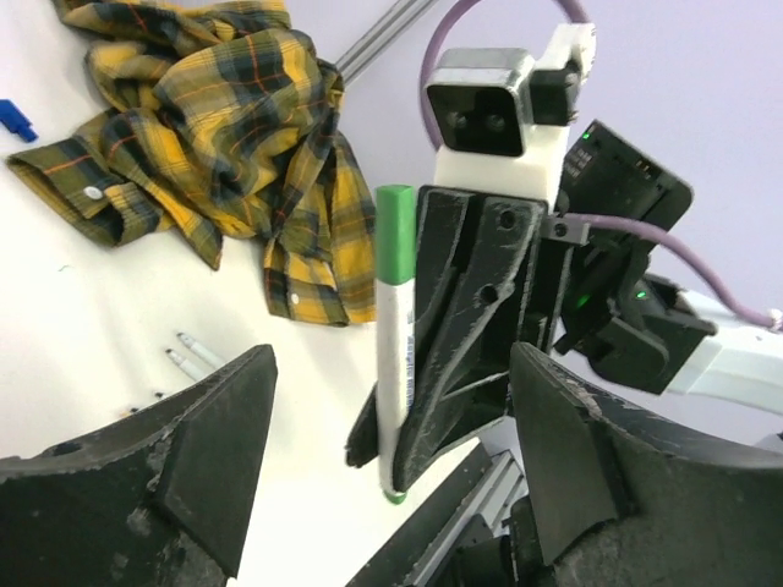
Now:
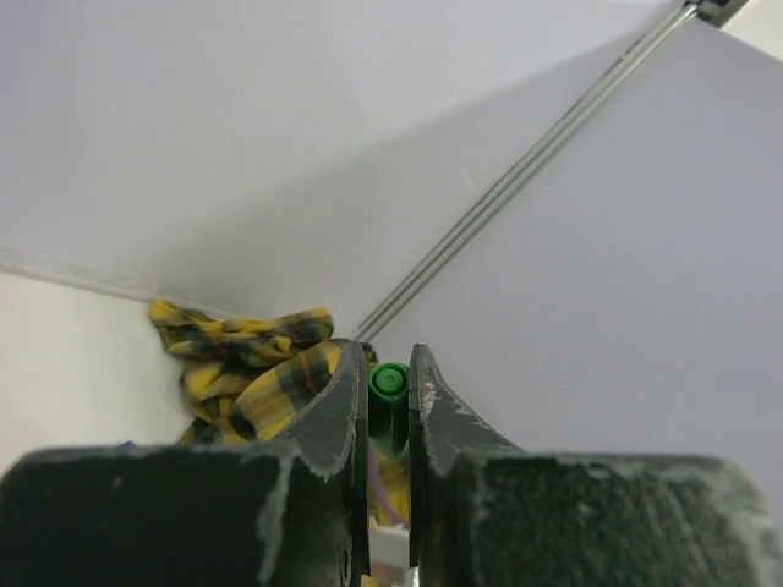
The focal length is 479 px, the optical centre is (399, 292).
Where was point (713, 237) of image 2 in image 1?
out of view
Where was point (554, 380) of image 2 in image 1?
hidden
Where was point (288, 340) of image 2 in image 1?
[230, 29]
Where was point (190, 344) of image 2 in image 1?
[93, 7]
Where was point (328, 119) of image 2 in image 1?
out of view
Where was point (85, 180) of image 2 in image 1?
out of view
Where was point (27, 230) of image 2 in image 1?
out of view
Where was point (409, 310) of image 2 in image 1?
[382, 60]
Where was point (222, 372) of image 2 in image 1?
[141, 52]
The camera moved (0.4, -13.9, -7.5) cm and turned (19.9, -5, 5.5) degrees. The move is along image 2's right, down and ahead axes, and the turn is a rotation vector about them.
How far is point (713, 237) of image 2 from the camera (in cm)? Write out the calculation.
Match in image 1: out of view, so can't triangulate
Depth ≈ 75.4 cm
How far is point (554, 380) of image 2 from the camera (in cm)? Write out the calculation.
Match in image 1: hidden, so can't triangulate
Depth ≈ 84.1 cm
